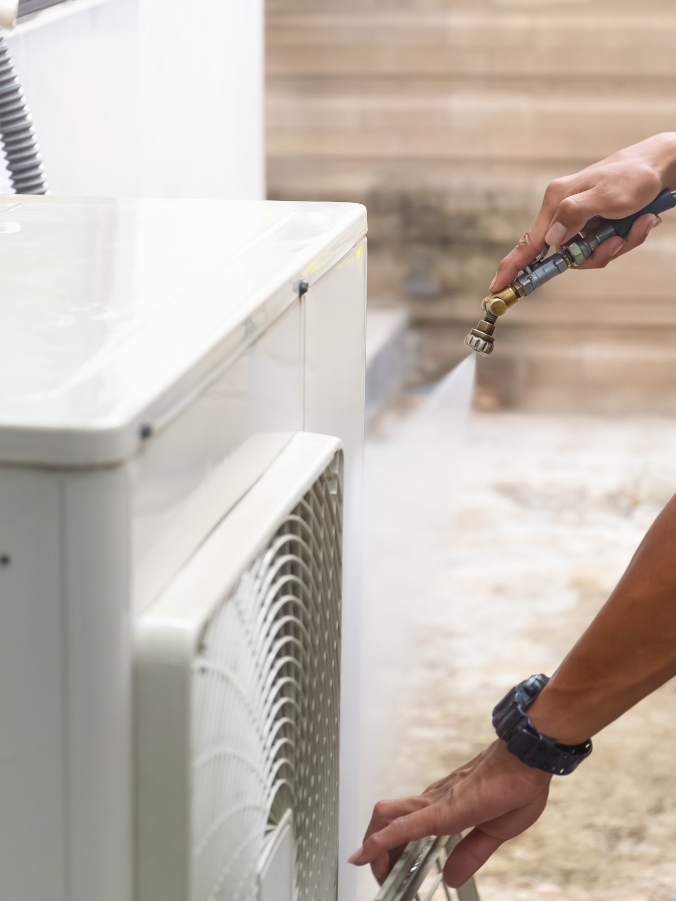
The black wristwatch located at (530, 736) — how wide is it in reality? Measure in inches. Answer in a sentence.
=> The breadth of the black wristwatch located at (530, 736) is about 2.2in.
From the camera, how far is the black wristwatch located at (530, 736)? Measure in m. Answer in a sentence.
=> The black wristwatch located at (530, 736) lies at roughly 1.055m from the camera.
